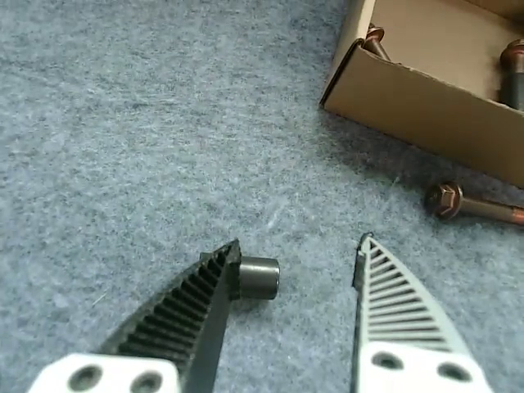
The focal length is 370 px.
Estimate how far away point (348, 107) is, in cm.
20.8
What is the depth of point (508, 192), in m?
0.217
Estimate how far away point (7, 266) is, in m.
0.152
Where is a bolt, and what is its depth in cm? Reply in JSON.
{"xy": [444, 200], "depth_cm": 19.0}
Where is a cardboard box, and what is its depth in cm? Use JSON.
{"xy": [431, 98], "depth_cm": 18.4}
